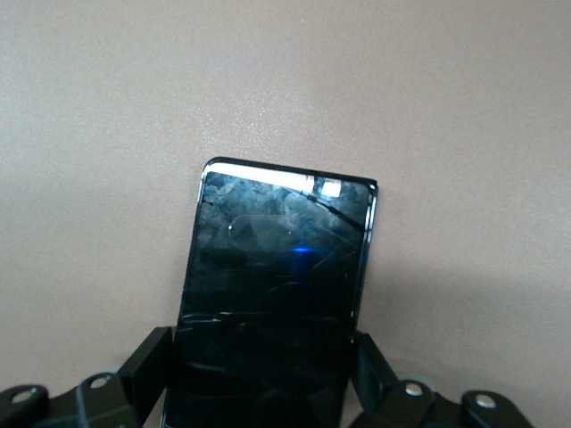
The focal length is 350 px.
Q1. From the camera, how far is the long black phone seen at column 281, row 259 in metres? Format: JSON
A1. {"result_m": 0.138}

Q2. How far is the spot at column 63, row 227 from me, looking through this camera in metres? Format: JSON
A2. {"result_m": 0.156}

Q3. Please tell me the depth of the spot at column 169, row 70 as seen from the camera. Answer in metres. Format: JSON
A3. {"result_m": 0.155}

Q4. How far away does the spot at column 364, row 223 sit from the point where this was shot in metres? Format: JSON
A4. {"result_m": 0.137}

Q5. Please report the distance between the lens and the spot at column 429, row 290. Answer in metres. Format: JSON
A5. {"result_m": 0.146}

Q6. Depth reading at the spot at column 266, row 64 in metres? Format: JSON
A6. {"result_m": 0.152}

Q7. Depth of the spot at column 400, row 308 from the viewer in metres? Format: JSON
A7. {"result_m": 0.146}

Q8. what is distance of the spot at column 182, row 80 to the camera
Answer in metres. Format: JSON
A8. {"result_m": 0.155}

